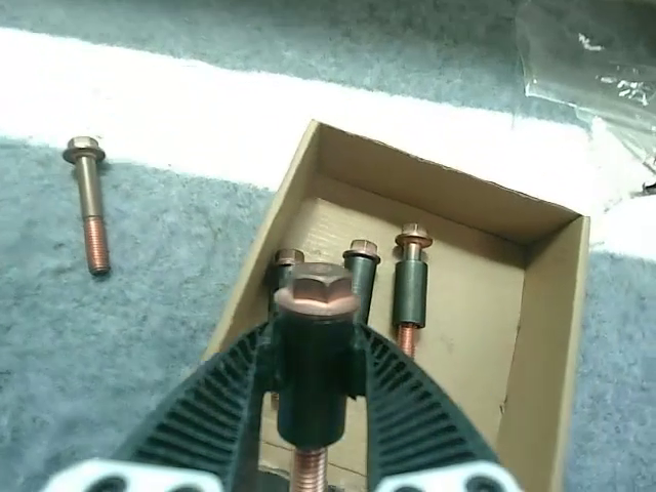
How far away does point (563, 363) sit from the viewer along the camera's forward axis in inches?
8.14

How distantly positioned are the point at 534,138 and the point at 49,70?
1.004ft

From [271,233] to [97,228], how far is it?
97 mm

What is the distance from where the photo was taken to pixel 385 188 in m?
0.267

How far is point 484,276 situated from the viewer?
0.267m

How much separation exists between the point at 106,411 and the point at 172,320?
5.0 cm

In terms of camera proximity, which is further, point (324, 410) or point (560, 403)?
point (560, 403)

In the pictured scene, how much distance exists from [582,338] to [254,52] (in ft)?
0.872

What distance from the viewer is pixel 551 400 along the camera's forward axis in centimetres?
20.5

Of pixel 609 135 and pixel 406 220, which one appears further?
pixel 609 135

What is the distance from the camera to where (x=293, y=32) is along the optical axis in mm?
313

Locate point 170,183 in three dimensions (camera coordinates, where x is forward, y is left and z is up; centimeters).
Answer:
(26.0, 9.5, 3.5)

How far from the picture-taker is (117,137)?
0.265 metres

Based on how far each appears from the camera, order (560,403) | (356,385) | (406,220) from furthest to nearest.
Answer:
1. (406,220)
2. (560,403)
3. (356,385)

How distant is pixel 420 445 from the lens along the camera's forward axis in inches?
3.24

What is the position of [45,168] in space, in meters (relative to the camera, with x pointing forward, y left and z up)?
(0.253, 0.160, 0.043)

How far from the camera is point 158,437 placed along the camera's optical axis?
0.263 ft

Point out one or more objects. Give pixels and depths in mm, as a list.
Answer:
- cardboard box (442,179): 243 mm
